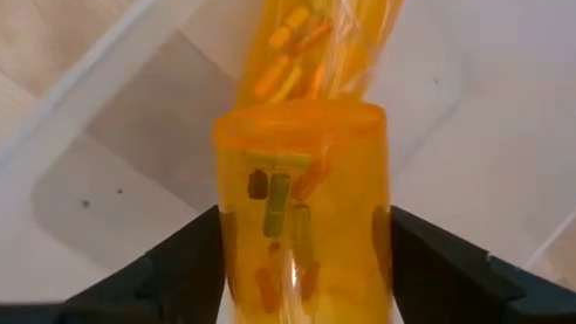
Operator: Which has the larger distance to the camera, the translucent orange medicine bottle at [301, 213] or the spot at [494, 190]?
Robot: the spot at [494, 190]
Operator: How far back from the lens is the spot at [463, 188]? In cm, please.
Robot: ~19.0 centimeters
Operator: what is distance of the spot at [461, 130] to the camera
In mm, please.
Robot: ~181 millimeters
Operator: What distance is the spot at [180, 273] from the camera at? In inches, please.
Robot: ~2.7 inches
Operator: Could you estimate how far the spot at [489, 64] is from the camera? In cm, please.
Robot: ~17.7 centimeters
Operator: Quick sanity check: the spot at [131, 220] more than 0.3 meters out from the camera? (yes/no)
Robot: no
